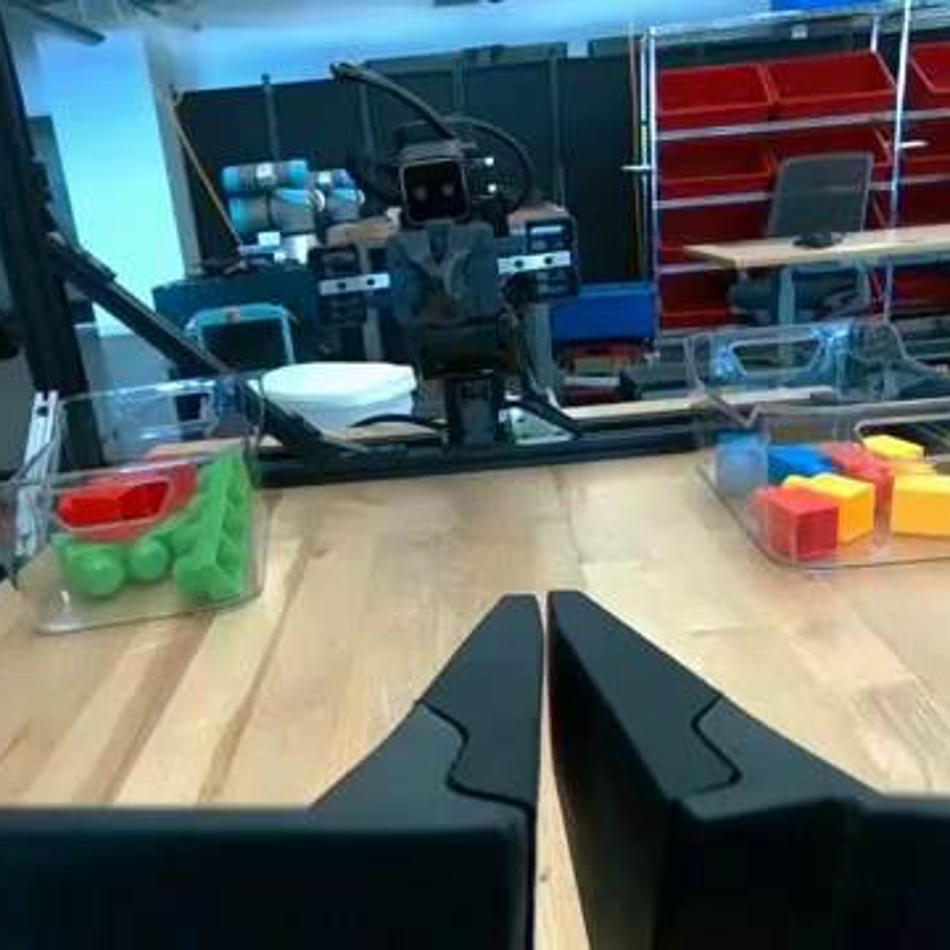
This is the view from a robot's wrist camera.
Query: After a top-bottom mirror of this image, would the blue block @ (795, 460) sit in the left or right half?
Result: Right.
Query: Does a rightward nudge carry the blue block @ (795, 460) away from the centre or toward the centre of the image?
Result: Away from the centre.
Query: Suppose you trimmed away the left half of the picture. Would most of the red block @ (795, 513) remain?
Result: Yes.
